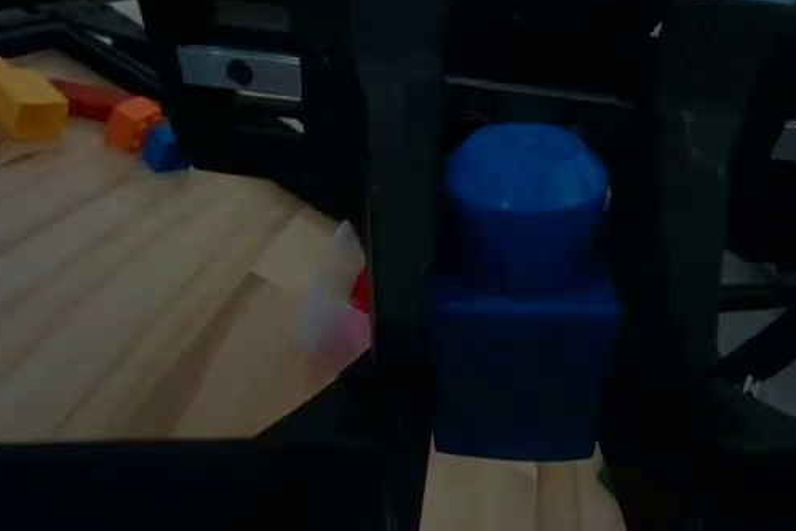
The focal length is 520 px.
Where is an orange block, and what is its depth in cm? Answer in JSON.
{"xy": [136, 114], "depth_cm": 40.4}
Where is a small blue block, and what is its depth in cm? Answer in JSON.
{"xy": [162, 155], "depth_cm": 40.8}
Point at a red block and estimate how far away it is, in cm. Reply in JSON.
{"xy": [95, 99], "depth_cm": 40.9}
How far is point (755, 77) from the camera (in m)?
0.095
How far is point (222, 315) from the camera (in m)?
0.356
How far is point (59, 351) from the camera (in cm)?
28.1
